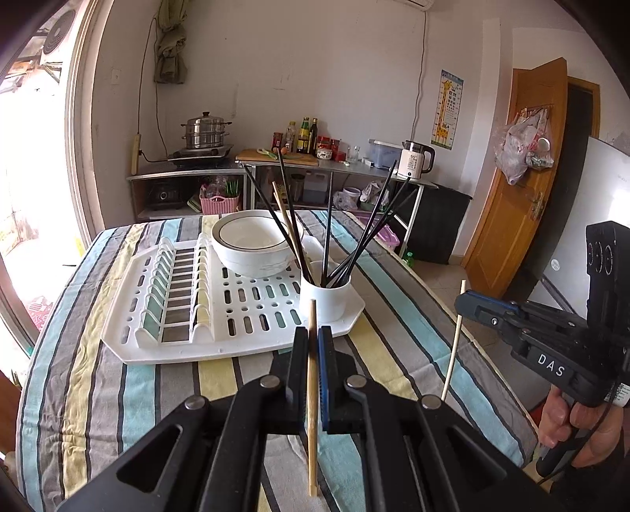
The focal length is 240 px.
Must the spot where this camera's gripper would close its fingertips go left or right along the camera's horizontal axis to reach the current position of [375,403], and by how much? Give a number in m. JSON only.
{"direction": "right", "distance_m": 0.021}

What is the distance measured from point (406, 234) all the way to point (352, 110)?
37.11 inches

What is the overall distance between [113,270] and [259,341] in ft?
1.148

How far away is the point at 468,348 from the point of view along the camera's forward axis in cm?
32.5

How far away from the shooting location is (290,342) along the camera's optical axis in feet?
0.950

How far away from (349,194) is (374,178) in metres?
0.254

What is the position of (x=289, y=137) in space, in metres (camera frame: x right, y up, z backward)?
(-0.150, 0.900, -1.457)

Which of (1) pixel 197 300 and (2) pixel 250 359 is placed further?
(1) pixel 197 300

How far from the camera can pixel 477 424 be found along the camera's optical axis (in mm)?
214

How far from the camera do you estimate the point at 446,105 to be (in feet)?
4.534

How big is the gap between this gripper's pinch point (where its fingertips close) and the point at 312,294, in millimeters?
181

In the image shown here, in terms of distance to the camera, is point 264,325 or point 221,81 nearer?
point 264,325

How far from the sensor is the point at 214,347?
274mm

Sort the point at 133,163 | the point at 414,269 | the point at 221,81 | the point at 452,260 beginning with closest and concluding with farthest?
the point at 133,163 → the point at 221,81 → the point at 414,269 → the point at 452,260

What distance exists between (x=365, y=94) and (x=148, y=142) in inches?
58.14

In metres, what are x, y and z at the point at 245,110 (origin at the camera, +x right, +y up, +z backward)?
(-0.438, 1.068, -1.314)

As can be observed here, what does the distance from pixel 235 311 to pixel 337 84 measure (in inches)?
64.95

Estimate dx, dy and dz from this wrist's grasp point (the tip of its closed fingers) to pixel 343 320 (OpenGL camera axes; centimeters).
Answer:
(4.6, -3.6, -20.8)

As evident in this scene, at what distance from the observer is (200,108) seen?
123.6cm

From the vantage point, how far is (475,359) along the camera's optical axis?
30.8cm

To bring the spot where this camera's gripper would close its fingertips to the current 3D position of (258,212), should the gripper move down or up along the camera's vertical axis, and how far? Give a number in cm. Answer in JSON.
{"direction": "up", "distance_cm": 14.5}

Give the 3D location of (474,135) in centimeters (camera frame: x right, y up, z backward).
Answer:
(140.7, 116.6, -148.9)

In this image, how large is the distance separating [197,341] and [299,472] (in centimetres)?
19.5

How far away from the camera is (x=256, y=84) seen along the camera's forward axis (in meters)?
1.221

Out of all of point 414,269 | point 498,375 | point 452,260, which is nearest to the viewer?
point 498,375

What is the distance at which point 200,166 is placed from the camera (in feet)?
3.599

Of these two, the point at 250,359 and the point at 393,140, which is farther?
the point at 393,140
